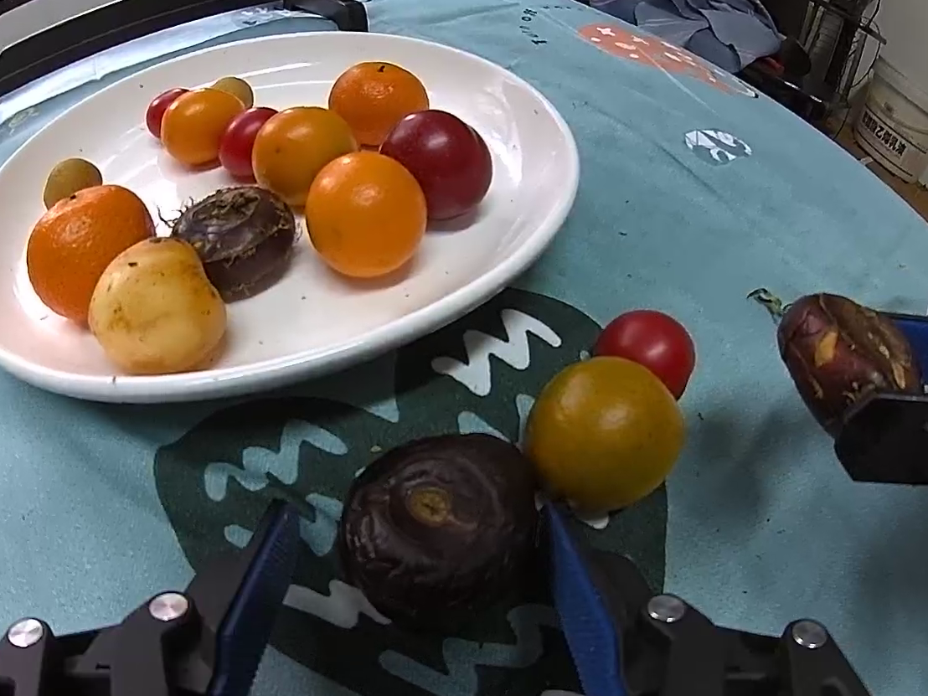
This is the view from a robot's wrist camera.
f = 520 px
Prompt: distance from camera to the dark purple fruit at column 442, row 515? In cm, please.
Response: Approximately 10.7 centimeters.

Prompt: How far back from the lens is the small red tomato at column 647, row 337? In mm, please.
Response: That's 134 millimeters.

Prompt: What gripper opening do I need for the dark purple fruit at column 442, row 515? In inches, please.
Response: That'd be about 1.7 inches.

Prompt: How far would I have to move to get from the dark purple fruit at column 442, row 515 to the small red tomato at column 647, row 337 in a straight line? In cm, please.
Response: Around 7.7 centimeters, point to point.

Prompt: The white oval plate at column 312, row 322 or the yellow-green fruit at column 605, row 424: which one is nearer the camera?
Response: It's the yellow-green fruit.

